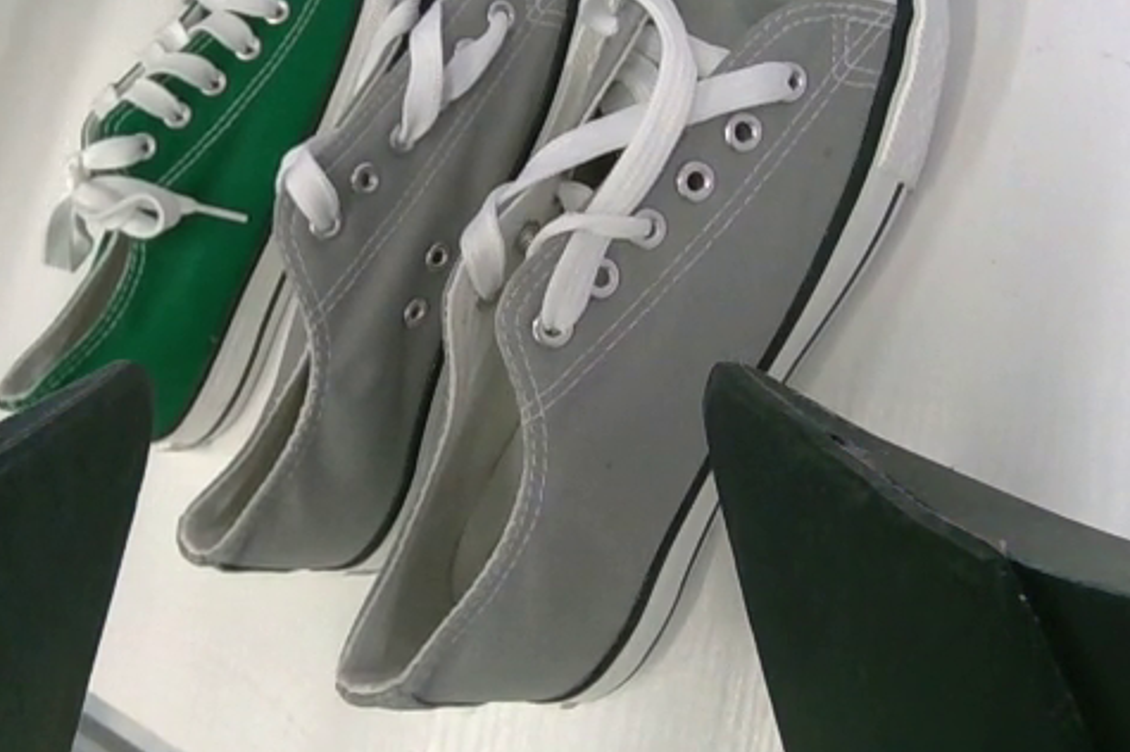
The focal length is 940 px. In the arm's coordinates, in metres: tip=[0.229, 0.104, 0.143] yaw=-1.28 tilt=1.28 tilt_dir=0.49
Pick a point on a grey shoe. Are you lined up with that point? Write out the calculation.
Grey shoe: pixel (484, 72)
Where the gripper would land if lowered vertically: (634, 444)
Offset right in the image ≈ -0.037 m
Offset up in the image ≈ 0.108 m
Image right, in the arm's axes = (cos(yaw), sin(yaw)) = (cos(-1.28), sin(-1.28)) = (0.287, -0.958)
Image up, in the arm's axes = (-sin(yaw), cos(yaw)) = (0.958, 0.287)
Move = offset right × image right + offset up × image up = -0.037 × (0.287, -0.958) + 0.108 × (0.958, 0.287) = (0.093, 0.066) m
Target = tip + move = (0.229, 0.104) + (0.093, 0.066) = (0.322, 0.170) m
Distance to move = √(0.093² + 0.066²) = 0.114 m
Lined up (within 0.02 m)? 0.114 ≥ 0.02, so no
